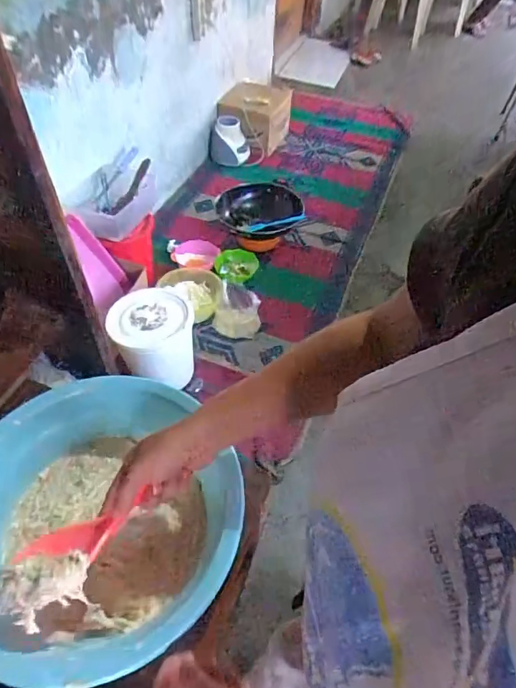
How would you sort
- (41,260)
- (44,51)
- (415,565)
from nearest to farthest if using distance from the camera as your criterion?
(415,565), (41,260), (44,51)

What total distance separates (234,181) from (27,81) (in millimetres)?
1080

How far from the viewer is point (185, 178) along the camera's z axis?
2020 mm

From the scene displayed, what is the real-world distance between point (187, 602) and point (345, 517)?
0.25 m

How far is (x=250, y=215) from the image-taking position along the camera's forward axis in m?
1.92

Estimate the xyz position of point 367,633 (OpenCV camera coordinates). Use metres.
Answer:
(0.051, 0.134, 0.216)

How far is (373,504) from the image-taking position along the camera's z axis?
22.8cm

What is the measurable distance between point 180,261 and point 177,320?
1.785 feet

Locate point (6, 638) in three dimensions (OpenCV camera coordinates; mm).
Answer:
(-219, 257, 405)

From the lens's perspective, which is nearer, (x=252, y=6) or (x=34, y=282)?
(x=34, y=282)

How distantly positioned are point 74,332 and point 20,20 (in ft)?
2.79

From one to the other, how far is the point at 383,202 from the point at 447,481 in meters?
2.40

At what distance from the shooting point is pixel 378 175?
247.0cm

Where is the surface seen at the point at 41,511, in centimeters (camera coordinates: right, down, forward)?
(-24.3, 18.8, 52.4)

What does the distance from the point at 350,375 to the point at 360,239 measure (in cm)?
168.8

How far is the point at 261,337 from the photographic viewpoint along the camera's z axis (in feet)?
5.25

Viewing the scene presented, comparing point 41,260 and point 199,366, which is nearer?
point 41,260

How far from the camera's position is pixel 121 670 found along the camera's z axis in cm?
37.9

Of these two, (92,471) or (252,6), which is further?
(252,6)

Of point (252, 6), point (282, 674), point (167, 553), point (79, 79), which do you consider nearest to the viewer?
point (282, 674)

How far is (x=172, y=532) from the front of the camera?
0.50 meters

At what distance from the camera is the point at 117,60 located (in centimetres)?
167.4

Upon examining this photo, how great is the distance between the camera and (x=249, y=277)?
5.910 ft
